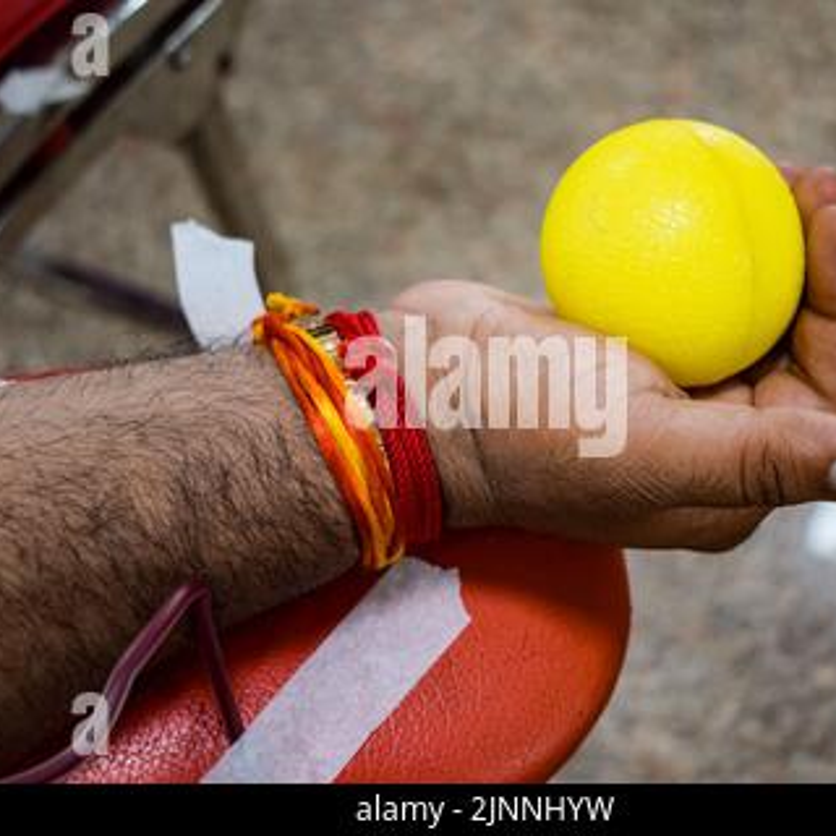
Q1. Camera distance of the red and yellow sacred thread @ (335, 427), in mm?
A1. Its depth is about 418mm.

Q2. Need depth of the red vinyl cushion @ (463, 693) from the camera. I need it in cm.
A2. 41.8cm, roughly.

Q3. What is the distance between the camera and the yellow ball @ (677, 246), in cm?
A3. That's 40.8cm.

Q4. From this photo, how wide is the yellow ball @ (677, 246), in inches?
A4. That'd be about 2.5in.

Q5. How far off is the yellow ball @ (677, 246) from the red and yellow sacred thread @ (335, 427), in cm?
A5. Roughly 9.1cm.

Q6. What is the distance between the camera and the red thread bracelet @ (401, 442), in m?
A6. The red thread bracelet @ (401, 442) sits about 0.421m away.

